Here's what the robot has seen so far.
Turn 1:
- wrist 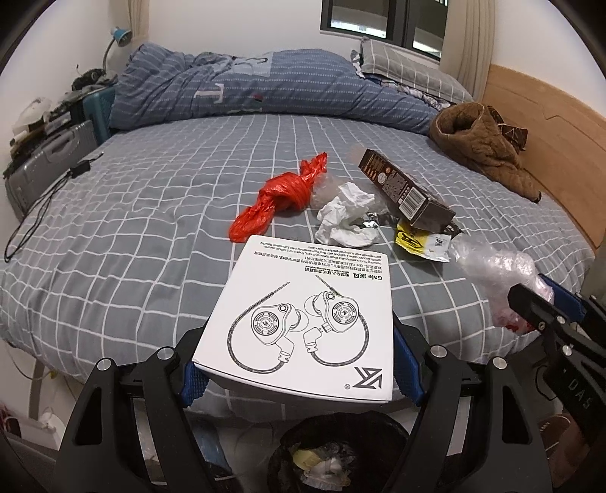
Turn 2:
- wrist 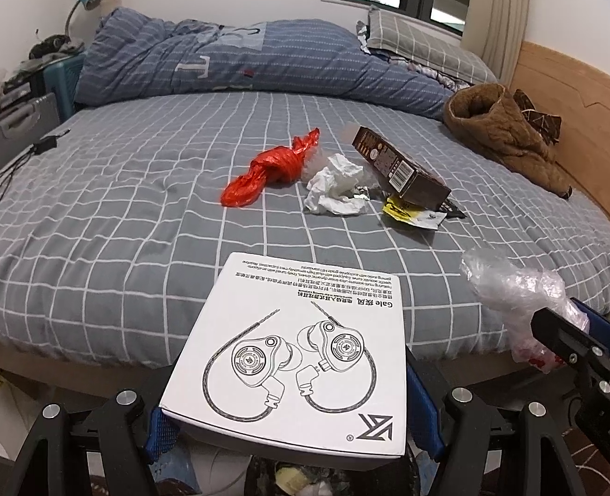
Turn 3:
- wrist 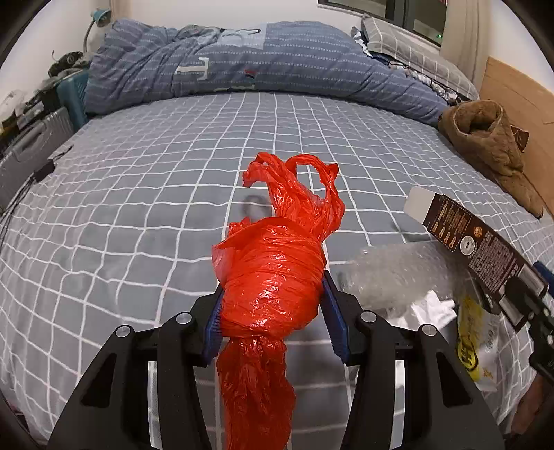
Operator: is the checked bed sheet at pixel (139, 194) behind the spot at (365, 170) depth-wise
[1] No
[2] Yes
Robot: 1
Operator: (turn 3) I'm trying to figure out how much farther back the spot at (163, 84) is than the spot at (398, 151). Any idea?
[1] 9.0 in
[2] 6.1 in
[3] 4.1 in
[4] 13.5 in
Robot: 2
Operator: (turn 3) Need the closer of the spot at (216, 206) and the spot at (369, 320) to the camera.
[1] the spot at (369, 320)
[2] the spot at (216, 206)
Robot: 1
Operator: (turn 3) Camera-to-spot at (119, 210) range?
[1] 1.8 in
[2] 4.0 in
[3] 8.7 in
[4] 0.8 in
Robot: 3
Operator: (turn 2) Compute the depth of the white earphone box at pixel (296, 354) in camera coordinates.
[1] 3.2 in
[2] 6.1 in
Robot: 1
